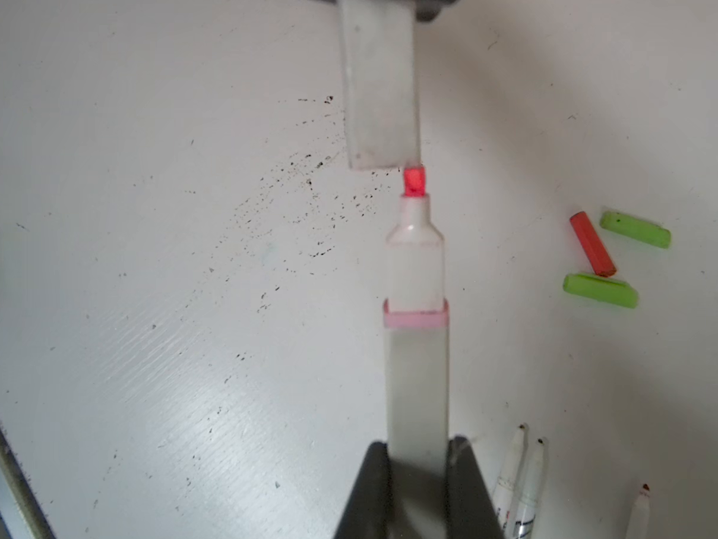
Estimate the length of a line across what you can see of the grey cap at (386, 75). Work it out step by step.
Real size: about 1.2 cm
Endpoints: (343, 78), (415, 73)
Apparent size = sqrt((415 - 343)^2 + (78 - 73)^2) = 72 px
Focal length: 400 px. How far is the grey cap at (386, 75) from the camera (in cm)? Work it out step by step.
Depth = focal length * real size / apparent size = 400 * 1.2 / 72 = 6.7 cm
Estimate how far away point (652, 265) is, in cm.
26.1
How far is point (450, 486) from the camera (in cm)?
8.0
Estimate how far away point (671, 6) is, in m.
0.332
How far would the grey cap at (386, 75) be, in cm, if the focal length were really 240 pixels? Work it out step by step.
Depth = focal length * real size / apparent size = 240 * 1.2 / 72 = 4.0 cm
